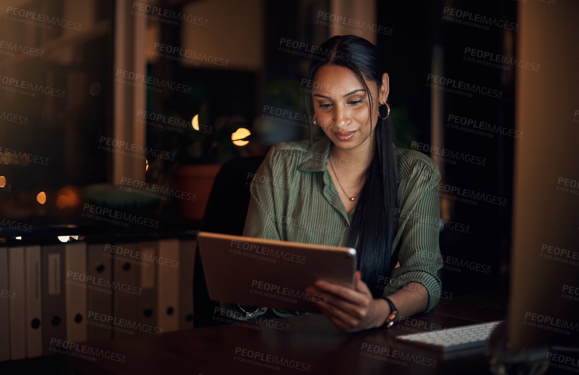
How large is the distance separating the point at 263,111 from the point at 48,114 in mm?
1095

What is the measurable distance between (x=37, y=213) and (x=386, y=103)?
148 cm

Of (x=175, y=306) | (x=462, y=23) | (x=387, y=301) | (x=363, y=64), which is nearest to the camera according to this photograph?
(x=387, y=301)

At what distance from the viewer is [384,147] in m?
1.74

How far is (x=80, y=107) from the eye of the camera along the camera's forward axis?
7.72ft

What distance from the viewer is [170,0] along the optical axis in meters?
2.62

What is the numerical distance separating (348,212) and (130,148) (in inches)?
49.6

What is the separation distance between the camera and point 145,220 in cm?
231

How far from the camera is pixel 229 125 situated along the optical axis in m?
2.52

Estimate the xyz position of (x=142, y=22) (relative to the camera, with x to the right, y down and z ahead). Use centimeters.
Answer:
(-69, -78, 252)

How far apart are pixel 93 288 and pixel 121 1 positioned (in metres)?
1.33

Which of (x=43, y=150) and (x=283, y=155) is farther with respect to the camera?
(x=43, y=150)

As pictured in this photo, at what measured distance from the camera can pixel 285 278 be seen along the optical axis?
1.07m

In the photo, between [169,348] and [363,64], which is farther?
[363,64]

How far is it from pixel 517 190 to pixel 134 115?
2.22 m

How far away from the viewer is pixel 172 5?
2.63 meters

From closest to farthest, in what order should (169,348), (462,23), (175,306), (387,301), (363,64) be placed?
(169,348) < (387,301) < (363,64) < (175,306) < (462,23)

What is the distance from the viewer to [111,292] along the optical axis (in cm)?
199

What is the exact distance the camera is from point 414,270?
1.47 meters

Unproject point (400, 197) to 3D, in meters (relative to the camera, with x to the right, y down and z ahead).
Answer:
(0.34, 0.03, 1.66)

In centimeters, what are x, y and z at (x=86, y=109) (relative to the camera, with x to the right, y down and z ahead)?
(-90, -34, 237)

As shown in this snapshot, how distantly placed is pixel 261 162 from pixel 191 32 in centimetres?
122

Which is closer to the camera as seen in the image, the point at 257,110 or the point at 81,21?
the point at 81,21
